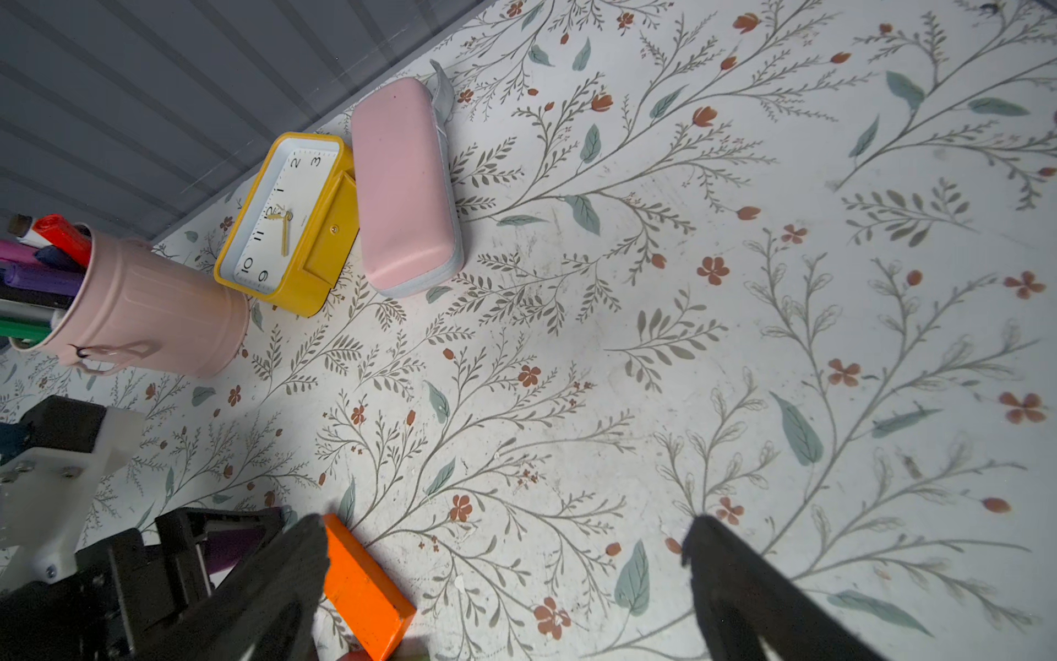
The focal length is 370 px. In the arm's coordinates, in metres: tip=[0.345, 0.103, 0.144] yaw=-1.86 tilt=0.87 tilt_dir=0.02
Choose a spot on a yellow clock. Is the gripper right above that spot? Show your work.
Yellow clock: at (292, 237)
Where the gripper would land: (594, 500)
Error right in the picture ≈ -0.240 m
Error up in the picture ≈ 0.190 m
Picture right, in the arm's axes = (cos(yaw), sin(yaw)) = (cos(-1.86), sin(-1.86)) = (-0.285, -0.958)
Picture up, in the arm's axes = (-sin(yaw), cos(yaw)) = (0.958, -0.285)
Move = error right · picture right + error up · picture up = -0.240 · (-0.285, -0.958) + 0.190 · (0.958, -0.285) = (0.250, 0.176) m
New position = tip + move = (0.345, 0.103) + (0.250, 0.176) = (0.595, 0.279) m
Distance to move = √(0.250² + 0.176²) = 0.306 m
Lined up (within 0.02 m)? 0.306 ≥ 0.02, so no
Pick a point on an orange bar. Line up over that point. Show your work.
Orange bar: at (369, 600)
Where the gripper would land: (594, 500)
Error right in the picture ≈ -0.139 m
Error up in the picture ≈ -0.056 m
Picture right, in the arm's axes = (cos(yaw), sin(yaw)) = (cos(-1.86), sin(-1.86)) = (-0.285, -0.958)
Picture up, in the arm's axes = (-sin(yaw), cos(yaw)) = (0.958, -0.285)
Move = error right · picture right + error up · picture up = -0.139 · (-0.285, -0.958) + (-0.056) · (0.958, -0.285) = (-0.014, 0.149) m
New position = tip + move = (0.345, 0.103) + (-0.014, 0.149) = (0.331, 0.252) m
Distance to move = √((-0.014)² + 0.149²) = 0.150 m
Already lined up (within 0.02 m)? 0.150 ≥ 0.02, so no
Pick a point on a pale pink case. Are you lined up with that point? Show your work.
Pale pink case: at (409, 242)
Where the gripper would land: (594, 500)
Error right in the picture ≈ -0.110 m
Error up in the picture ≈ 0.154 m
Picture right, in the arm's axes = (cos(yaw), sin(yaw)) = (cos(-1.86), sin(-1.86)) = (-0.285, -0.958)
Picture up, in the arm's axes = (-sin(yaw), cos(yaw)) = (0.958, -0.285)
Move = error right · picture right + error up · picture up = -0.110 · (-0.285, -0.958) + 0.154 · (0.958, -0.285) = (0.179, 0.061) m
New position = tip + move = (0.345, 0.103) + (0.179, 0.061) = (0.524, 0.164) m
Distance to move = √(0.179² + 0.061²) = 0.189 m
Lined up (within 0.02 m)? 0.189 ≥ 0.02, so no
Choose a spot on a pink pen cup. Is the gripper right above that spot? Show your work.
Pink pen cup: at (152, 315)
Where the gripper would land: (594, 500)
Error right in the picture ≈ -0.319 m
Error up in the picture ≈ 0.118 m
Picture right, in the arm's axes = (cos(yaw), sin(yaw)) = (cos(-1.86), sin(-1.86)) = (-0.285, -0.958)
Picture up, in the arm's axes = (-sin(yaw), cos(yaw)) = (0.958, -0.285)
Move = error right · picture right + error up · picture up = -0.319 · (-0.285, -0.958) + 0.118 · (0.958, -0.285) = (0.204, 0.272) m
New position = tip + move = (0.345, 0.103) + (0.204, 0.272) = (0.549, 0.375) m
Distance to move = √(0.204² + 0.272²) = 0.340 m
Lined up (within 0.02 m)? 0.340 ≥ 0.02, so no
